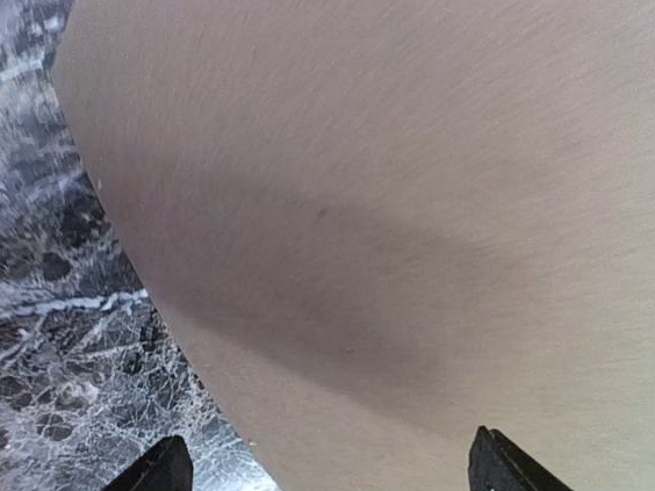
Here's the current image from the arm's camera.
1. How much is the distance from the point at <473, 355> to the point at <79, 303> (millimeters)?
188mm
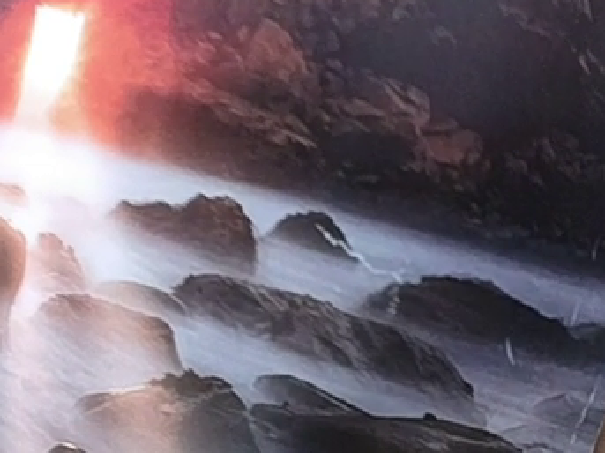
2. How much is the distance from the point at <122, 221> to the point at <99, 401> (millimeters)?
43mm
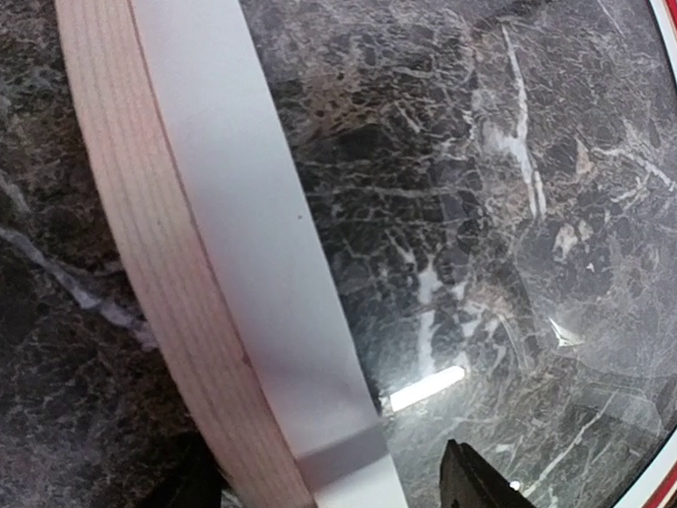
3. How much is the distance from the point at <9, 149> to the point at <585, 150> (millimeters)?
194mm
